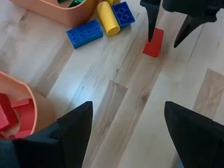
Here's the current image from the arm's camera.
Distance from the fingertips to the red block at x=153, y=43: 245 mm.
